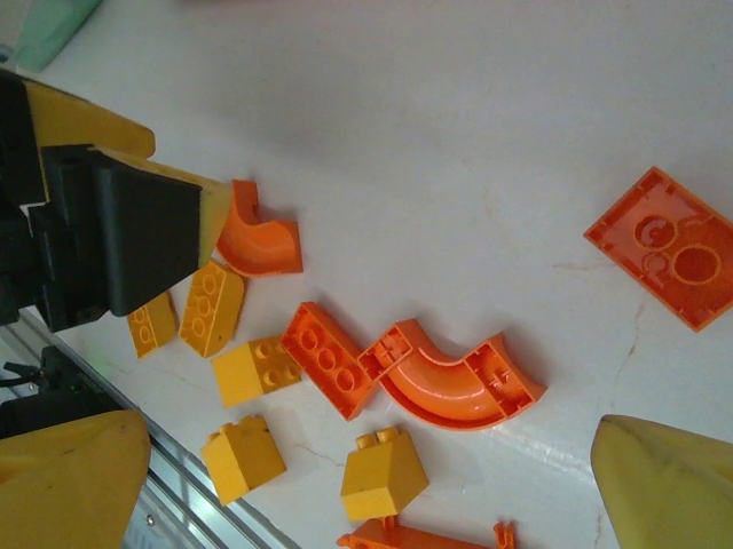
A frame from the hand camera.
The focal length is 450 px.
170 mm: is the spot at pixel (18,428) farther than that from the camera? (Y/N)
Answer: Y
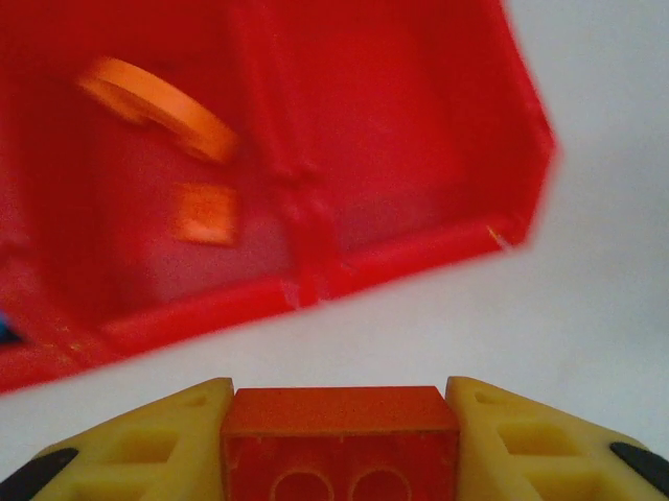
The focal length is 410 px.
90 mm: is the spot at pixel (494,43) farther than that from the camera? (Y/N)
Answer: Y
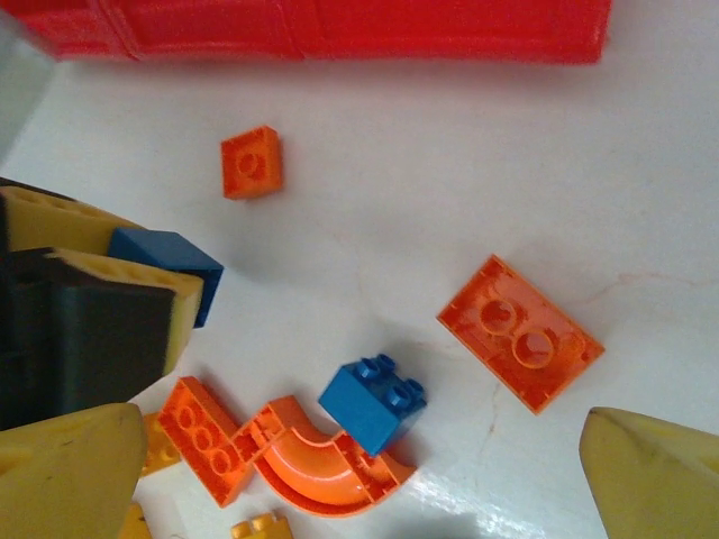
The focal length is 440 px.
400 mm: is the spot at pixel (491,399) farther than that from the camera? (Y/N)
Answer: N
